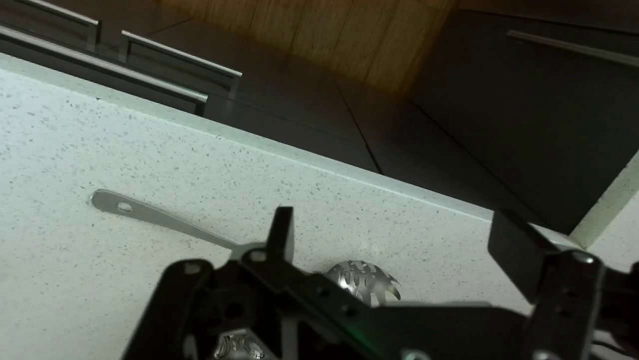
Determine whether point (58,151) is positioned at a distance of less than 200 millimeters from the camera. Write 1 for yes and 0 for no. 0
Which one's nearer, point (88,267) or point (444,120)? point (88,267)
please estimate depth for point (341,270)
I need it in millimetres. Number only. 414
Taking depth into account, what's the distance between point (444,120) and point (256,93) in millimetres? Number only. 537
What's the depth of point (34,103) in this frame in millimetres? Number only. 329
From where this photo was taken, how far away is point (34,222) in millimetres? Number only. 385
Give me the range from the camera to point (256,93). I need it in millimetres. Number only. 579
